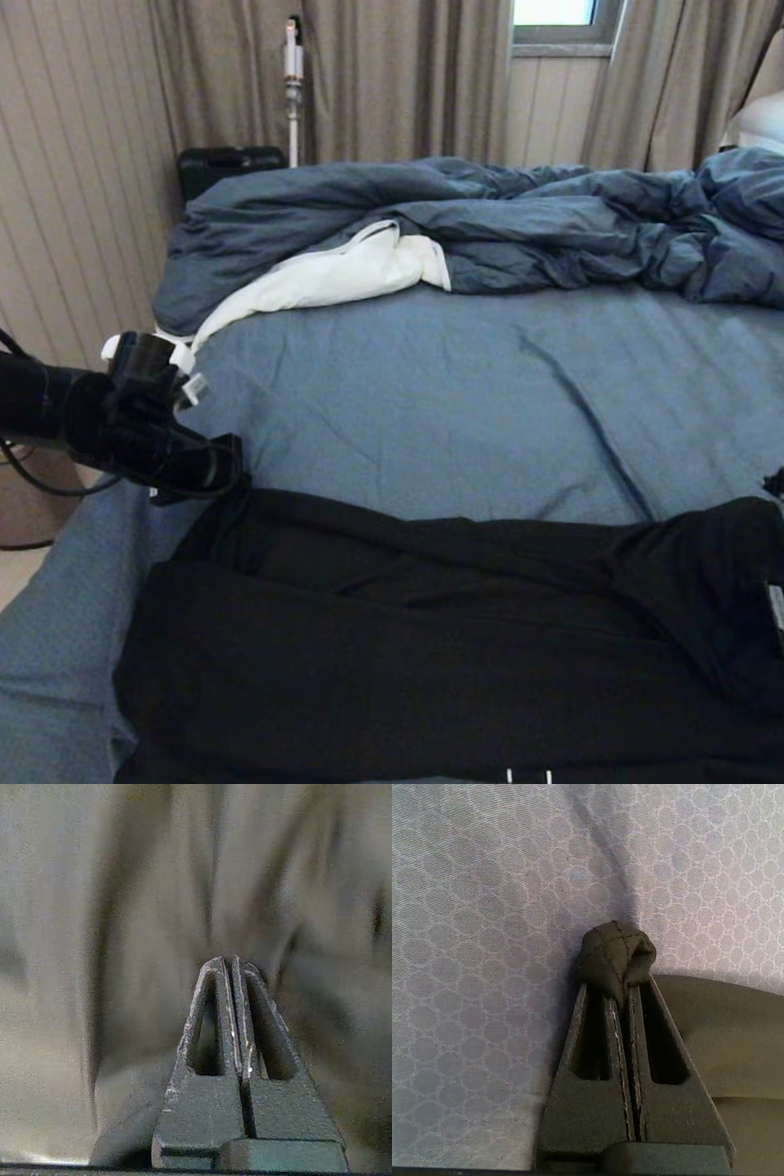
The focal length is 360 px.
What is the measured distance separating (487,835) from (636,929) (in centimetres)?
5.2

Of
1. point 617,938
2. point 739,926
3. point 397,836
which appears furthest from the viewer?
point 739,926

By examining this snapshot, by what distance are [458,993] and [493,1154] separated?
0.171 ft

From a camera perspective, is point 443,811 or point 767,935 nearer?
point 443,811

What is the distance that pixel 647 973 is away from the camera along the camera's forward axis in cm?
10.9

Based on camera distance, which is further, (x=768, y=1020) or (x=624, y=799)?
(x=768, y=1020)

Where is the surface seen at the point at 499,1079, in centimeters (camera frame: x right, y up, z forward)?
(-2.7, -3.0, 10.7)

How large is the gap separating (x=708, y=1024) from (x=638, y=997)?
0.047 meters

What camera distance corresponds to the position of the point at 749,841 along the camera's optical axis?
0.135 meters

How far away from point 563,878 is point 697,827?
54 millimetres

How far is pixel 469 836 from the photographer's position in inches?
3.74

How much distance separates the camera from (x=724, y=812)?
0.128 meters

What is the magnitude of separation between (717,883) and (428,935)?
101mm

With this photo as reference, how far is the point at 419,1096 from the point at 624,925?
0.079 m

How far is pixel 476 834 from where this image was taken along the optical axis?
9.6 centimetres

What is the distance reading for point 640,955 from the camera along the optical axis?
0.112 metres

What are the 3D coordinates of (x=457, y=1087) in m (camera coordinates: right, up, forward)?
(-0.038, -0.031, 0.103)

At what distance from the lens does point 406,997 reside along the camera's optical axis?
0.095m

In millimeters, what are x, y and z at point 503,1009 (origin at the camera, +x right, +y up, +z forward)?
(-25, -9, 105)

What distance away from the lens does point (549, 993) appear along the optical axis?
0.110 meters

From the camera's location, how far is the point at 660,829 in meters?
0.118

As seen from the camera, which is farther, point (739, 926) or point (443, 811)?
point (739, 926)

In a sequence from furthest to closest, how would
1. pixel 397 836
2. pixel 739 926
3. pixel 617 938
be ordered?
1. pixel 739 926
2. pixel 617 938
3. pixel 397 836
